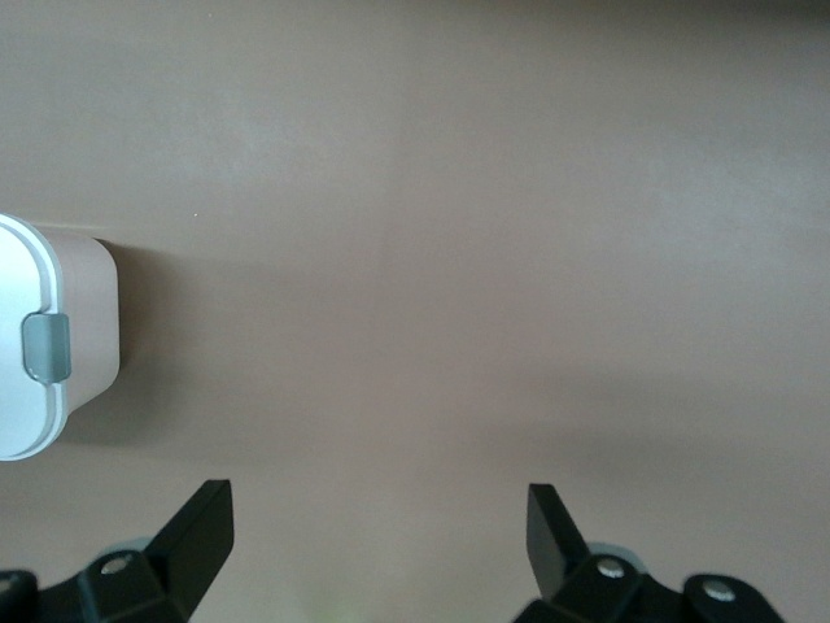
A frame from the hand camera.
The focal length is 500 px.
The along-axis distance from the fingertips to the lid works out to 28.4cm.
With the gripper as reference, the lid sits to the left.
